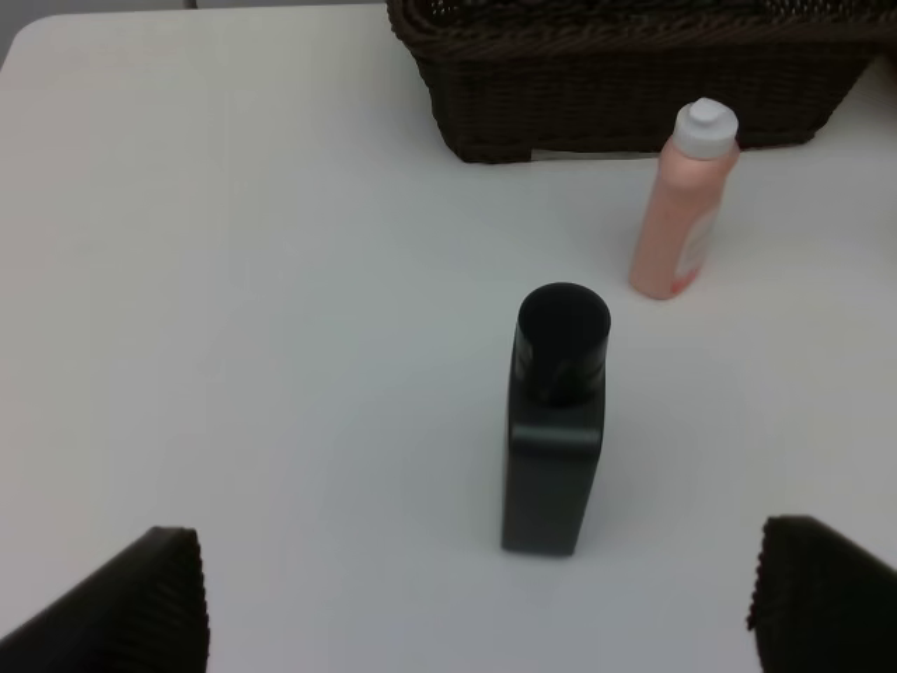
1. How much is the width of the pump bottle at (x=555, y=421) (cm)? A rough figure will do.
It's about 3 cm across.
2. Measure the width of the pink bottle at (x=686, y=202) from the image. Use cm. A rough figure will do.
Probably around 3 cm.
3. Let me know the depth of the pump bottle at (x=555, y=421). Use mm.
I'd estimate 294 mm.
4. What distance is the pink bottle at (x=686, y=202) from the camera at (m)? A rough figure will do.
0.40 m or so.
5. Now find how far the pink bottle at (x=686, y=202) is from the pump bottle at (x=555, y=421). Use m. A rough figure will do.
0.16 m or so.
